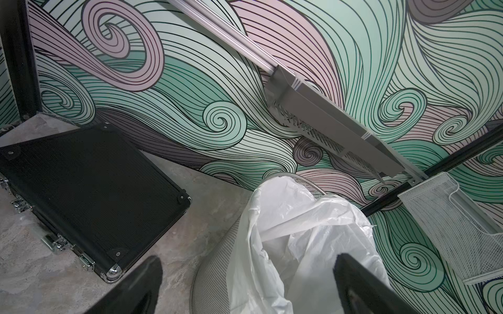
Quick sanity check: is the black case at column 91, row 186 closer than 20 cm to the end effector tips?
A) No
B) Yes
A)
